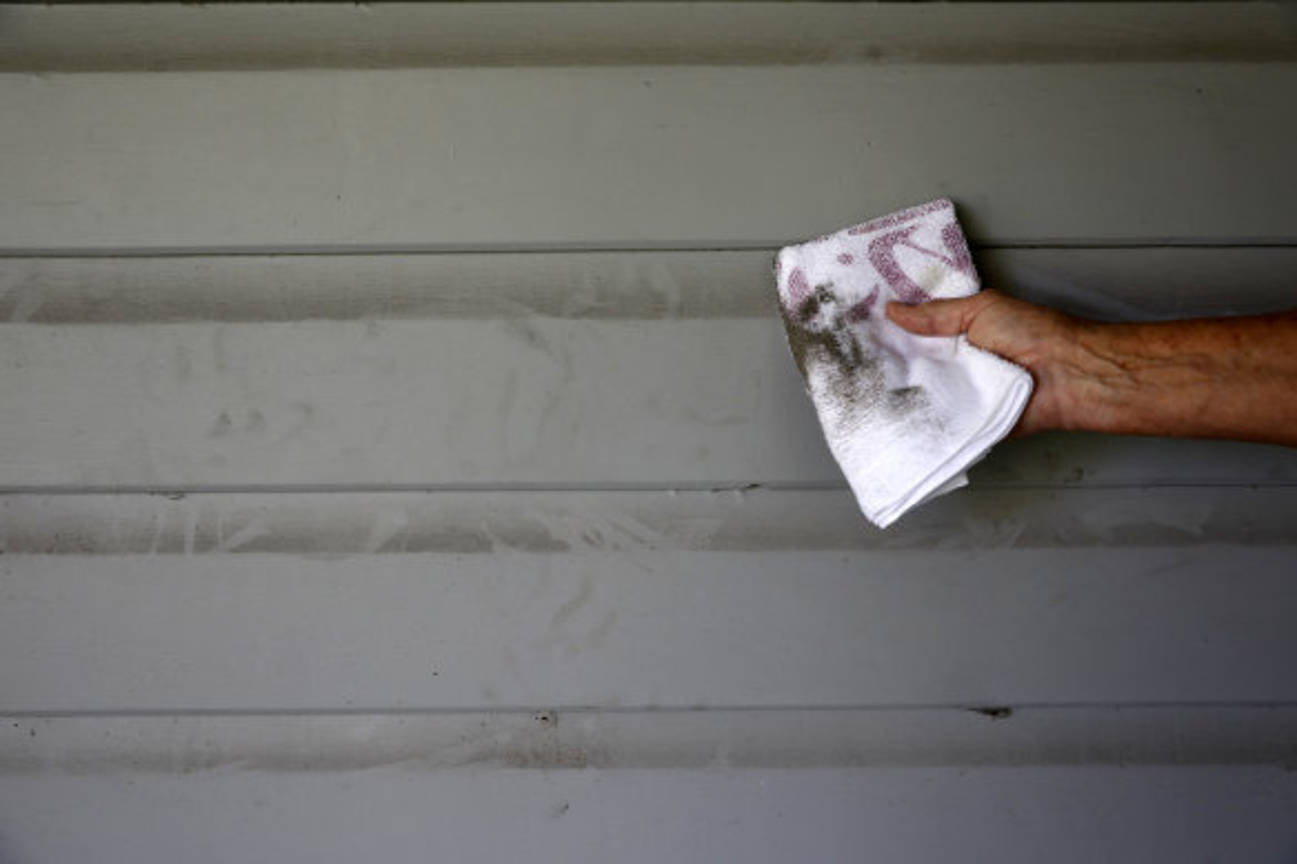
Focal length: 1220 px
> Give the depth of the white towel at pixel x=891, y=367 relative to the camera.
0.760 m from the camera.
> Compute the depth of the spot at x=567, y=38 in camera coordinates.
Its depth is about 0.780 m.
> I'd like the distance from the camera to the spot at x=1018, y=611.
Its depth is about 0.832 m.
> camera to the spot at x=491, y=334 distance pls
The depth is 0.800 m.
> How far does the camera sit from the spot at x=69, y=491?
Looks like 0.812 m.
